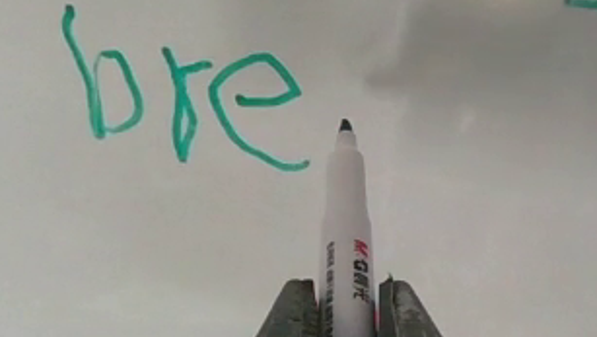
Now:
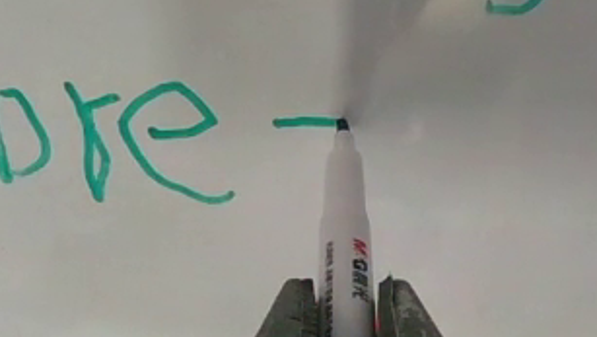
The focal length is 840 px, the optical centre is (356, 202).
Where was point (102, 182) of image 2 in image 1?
[187, 143]
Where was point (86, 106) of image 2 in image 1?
[180, 70]
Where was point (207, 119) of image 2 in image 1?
[291, 90]
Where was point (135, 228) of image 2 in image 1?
[213, 190]
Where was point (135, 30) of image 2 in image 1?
[233, 2]
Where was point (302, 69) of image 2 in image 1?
[384, 48]
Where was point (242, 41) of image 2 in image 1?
[331, 19]
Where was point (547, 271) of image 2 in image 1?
out of view
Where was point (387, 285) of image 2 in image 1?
on the gripper
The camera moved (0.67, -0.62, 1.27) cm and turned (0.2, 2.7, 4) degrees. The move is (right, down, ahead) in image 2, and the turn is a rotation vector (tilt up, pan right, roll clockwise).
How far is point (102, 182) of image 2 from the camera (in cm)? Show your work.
In image 1: (187, 143)
Lens distortion: small
With the camera's turn undone = (187, 143) rotated by (-0.2, -2.7, -4) degrees = (142, 159)
Parallax in x = 142 - 102 = 40 px
Pixels from centre = 142 - 356 = -214 px
Depth = (focal length * move right - pixels from centre * move ahead) / parallax = (840 * 0.67 - (-214) * 1.27) / 40 = (562.8 - (-271.78)) / 40 = 834.58 / 40 = 20.9 cm
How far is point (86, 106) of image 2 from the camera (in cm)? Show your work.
In image 1: (180, 70)
Lens distortion: small
With the camera's turn undone = (180, 70) rotated by (-0.2, -2.7, -4) degrees = (130, 86)
Parallax in x = 130 - 86 = 44 px
Pixels from centre = 130 - 356 = -226 px
Depth = (focal length * move right - pixels from centre * move ahead) / parallax = (840 * 0.67 - (-226) * 1.27) / 44 = (562.8 - (-287.02)) / 44 = 849.82 / 44 = 19.3 cm
